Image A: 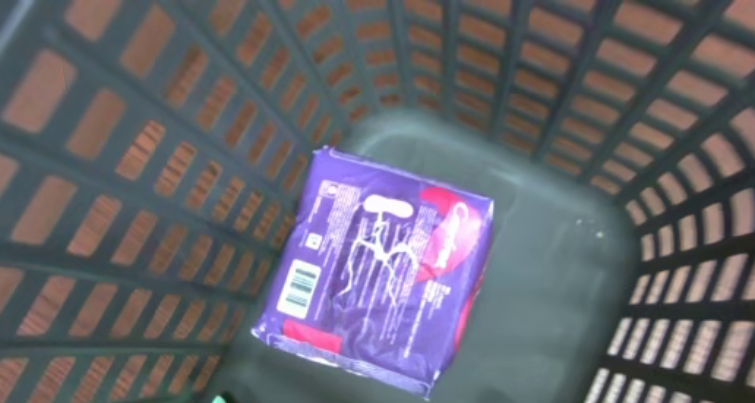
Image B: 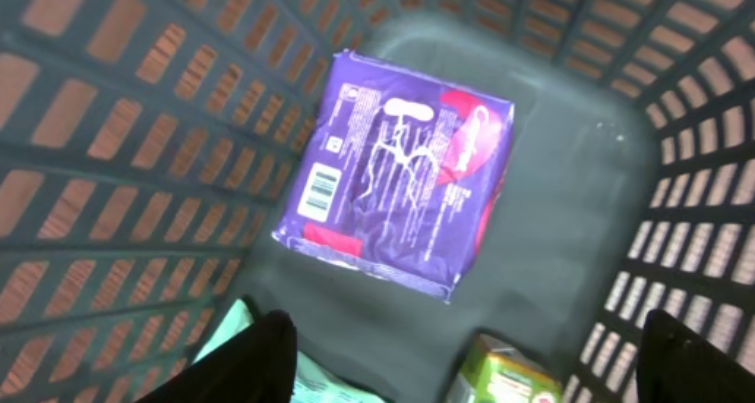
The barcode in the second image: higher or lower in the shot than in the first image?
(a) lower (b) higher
b
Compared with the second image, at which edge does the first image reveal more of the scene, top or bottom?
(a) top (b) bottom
a
